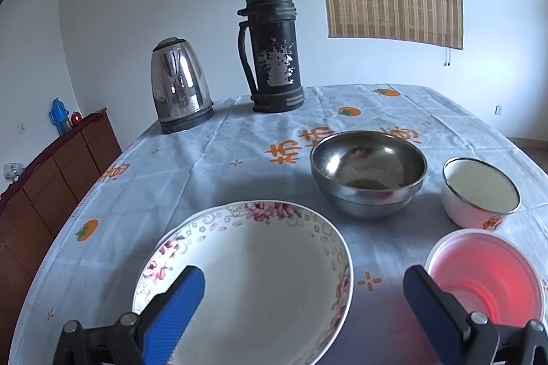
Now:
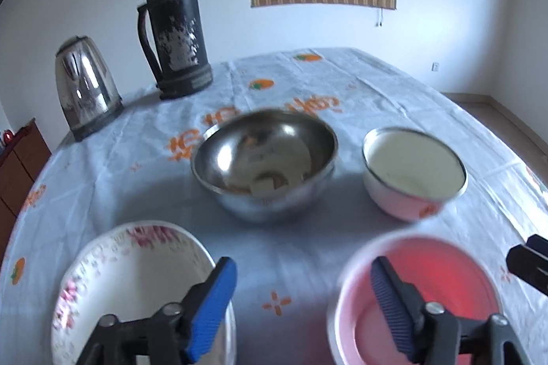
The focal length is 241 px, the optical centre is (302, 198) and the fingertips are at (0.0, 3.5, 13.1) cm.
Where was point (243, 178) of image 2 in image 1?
[348, 181]
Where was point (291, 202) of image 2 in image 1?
[390, 202]
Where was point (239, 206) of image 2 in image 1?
[349, 200]
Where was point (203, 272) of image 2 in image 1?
[324, 244]
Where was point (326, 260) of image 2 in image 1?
[410, 254]
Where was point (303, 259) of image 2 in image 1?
[392, 251]
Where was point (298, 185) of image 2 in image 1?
[398, 189]
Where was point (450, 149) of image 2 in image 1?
[509, 179]
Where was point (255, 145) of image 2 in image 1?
[360, 157]
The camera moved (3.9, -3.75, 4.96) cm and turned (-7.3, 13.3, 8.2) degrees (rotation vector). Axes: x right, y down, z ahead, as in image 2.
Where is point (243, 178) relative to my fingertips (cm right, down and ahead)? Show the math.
In image 1: (348, 181)
Lens distortion: small
Without the rotation = (348, 181) rotated by (7.3, -13.3, -8.2) degrees = (287, 148)
Disparity in x = 287 - 243 = 44 px
Pixels from centre = 287 - 302 = -15 px
Depth = (focal length * move right - pixels from centre * move ahead) / disparity = (241 * 3.9 - (-15) * 4.96) / 44 = (939.9 - (-74.4)) / 44 = 1014.3 / 44 = 23.1 cm
Right of the camera: about -5.8 cm
Down from the camera: about -2.0 cm
Offset = (right, down, depth) - fingertips = (-5.8, -2.0, 23.1) - (0.0, 3.5, 13.1) = (-5.8, -5.5, 10.0) cm
Between the fingers? no
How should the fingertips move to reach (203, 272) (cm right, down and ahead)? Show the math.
In image 1: (324, 244)
Lens distortion: too large to triangulate
Depth by eye: about 14.4 cm
Right of the camera: about -6.5 cm
Down from the camera: about 4.8 cm
Offset = (right, down, depth) - fingertips = (-6.5, 4.8, 14.4) - (0.0, 3.5, 13.1) = (-6.5, 1.3, 1.3) cm
Between the fingers? no
